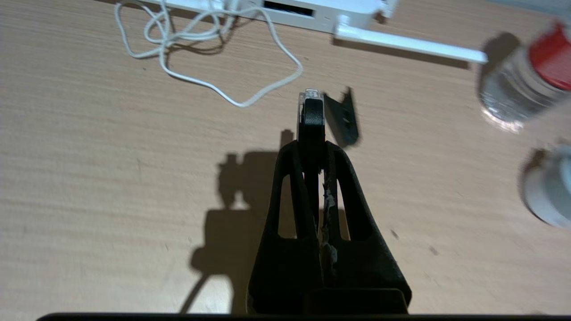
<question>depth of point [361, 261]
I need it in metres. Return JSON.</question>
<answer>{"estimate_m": 0.075}</answer>
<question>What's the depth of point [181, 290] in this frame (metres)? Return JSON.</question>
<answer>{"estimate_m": 0.218}</answer>
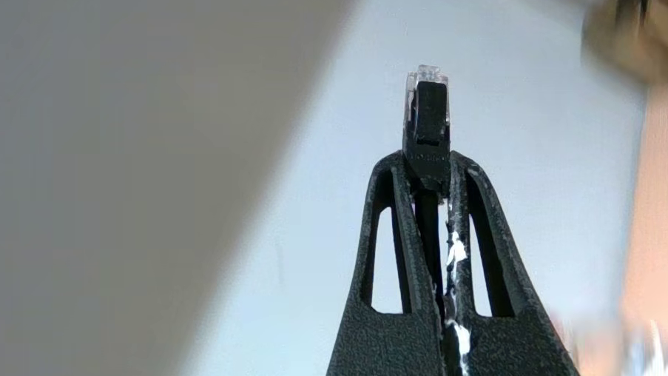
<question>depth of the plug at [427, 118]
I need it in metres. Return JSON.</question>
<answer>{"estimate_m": 0.116}</answer>
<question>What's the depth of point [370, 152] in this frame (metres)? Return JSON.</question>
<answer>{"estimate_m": 0.467}</answer>
